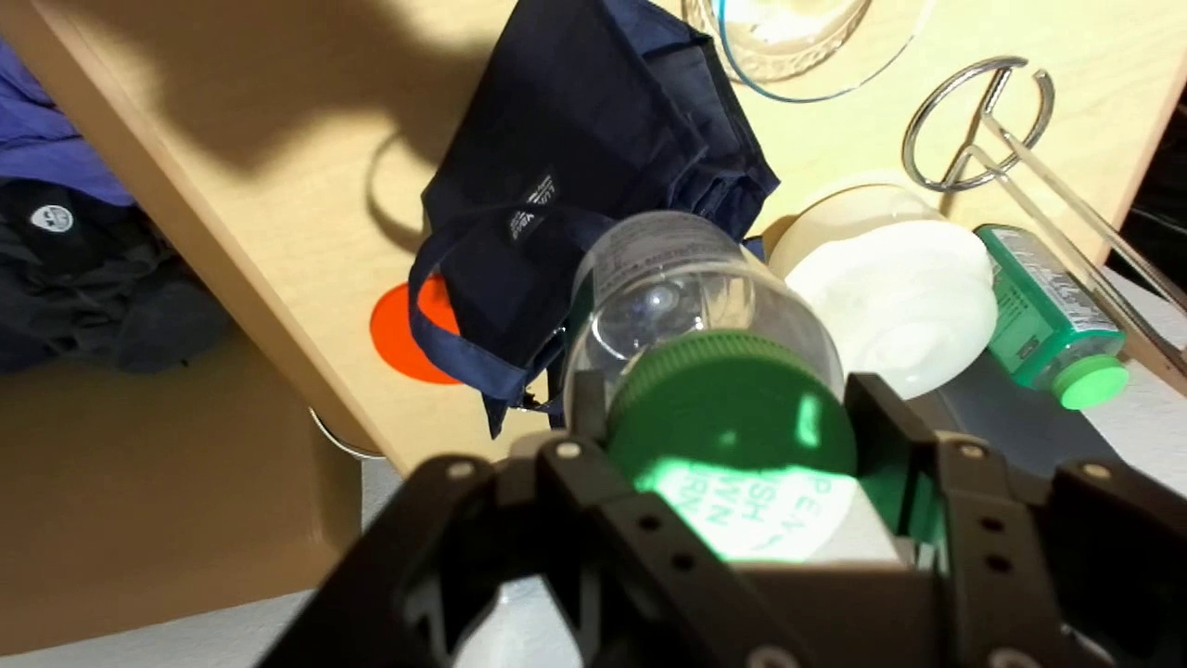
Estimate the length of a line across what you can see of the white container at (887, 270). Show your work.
Actual span: about 20.9 cm
Opposite edges: (833, 196), (959, 371)
Apparent span = sqrt((959 - 833)^2 + (371 - 196)^2) = 216 px
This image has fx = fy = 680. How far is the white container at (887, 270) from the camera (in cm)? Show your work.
Depth = focal length * actual span / apparent span = 680 * 20.9 / 216 = 65.8 cm
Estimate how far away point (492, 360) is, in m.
0.414
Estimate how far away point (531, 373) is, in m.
0.440
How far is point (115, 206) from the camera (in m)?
0.790
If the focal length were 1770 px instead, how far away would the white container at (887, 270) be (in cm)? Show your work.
Depth = focal length * actual span / apparent span = 1770 * 20.9 / 216 = 171.3 cm
